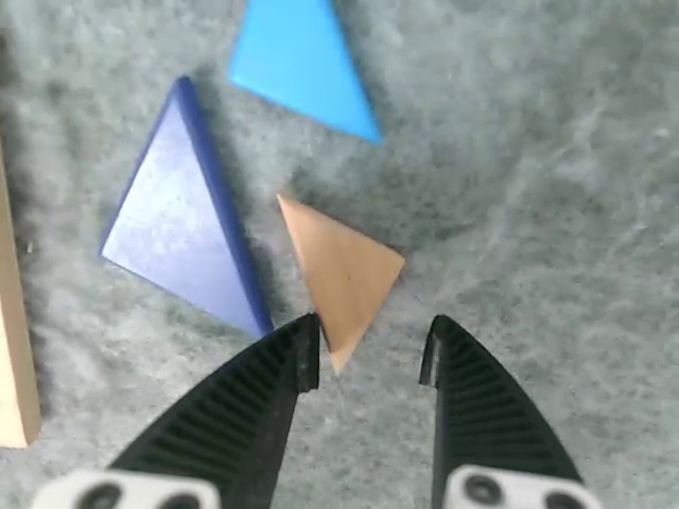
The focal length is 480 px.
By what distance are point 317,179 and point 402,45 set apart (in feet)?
0.116

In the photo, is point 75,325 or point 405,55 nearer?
point 405,55

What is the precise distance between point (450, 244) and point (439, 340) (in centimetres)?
2.5

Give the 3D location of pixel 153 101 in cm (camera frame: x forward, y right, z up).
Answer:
(10.9, -4.5, 3.5)

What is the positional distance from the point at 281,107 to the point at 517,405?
3.19 inches

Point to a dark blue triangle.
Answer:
[186,223]

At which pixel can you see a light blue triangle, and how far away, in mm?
[299, 62], 98 mm

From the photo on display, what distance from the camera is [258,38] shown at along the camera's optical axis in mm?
96

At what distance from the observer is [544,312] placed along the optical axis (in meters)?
0.130

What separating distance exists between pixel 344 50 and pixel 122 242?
70mm

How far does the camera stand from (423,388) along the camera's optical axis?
0.144 meters

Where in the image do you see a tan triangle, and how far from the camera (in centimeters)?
(343,270), 11.9 centimeters

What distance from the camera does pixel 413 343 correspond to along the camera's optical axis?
0.137 m

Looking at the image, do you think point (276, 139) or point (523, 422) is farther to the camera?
point (276, 139)

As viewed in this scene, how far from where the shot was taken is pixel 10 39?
0.104 metres

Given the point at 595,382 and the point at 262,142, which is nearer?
the point at 262,142

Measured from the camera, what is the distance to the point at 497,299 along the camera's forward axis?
0.129 metres

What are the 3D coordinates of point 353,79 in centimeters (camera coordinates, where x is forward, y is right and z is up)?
(9.9, 0.1, 3.6)

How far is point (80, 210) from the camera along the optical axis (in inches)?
4.78

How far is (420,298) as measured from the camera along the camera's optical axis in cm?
13.0
